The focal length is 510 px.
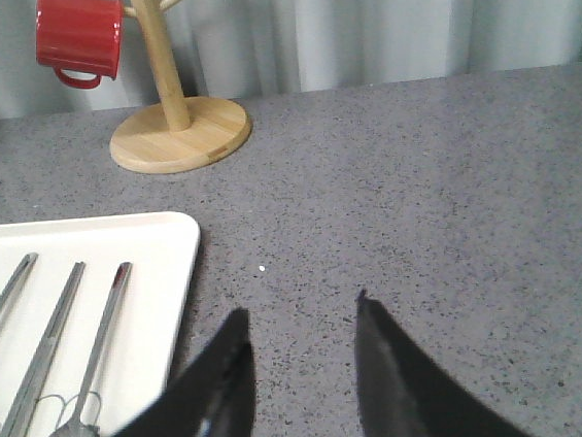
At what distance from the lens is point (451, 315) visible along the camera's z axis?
0.332 meters

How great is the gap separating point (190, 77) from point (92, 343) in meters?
0.365

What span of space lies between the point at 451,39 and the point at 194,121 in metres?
0.308

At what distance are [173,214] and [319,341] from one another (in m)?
0.170

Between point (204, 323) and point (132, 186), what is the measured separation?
19.5 centimetres

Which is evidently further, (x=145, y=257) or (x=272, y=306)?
(x=145, y=257)

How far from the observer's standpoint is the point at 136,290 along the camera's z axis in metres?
0.377

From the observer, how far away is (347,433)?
0.915 feet

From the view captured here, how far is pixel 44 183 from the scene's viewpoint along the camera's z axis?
50.3cm

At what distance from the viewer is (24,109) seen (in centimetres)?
64.2

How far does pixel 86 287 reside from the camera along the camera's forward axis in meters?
0.385

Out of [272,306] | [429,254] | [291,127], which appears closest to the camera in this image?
[272,306]

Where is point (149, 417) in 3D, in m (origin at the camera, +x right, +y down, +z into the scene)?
(-0.020, 0.028, 0.074)

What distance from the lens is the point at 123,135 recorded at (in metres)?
0.542

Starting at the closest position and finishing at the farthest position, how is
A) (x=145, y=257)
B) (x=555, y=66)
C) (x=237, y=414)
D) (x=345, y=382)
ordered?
(x=237, y=414) < (x=345, y=382) < (x=145, y=257) < (x=555, y=66)

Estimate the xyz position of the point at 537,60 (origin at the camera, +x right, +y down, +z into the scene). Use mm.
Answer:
(293, -188, 600)

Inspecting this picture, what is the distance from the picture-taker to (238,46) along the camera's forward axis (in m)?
0.583

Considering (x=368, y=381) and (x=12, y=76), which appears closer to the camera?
(x=368, y=381)

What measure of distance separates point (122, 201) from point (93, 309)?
0.421 feet

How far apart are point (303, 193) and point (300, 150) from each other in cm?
7.1

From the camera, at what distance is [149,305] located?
36.4 centimetres

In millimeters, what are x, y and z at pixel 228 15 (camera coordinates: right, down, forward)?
(-70, -224, 558)
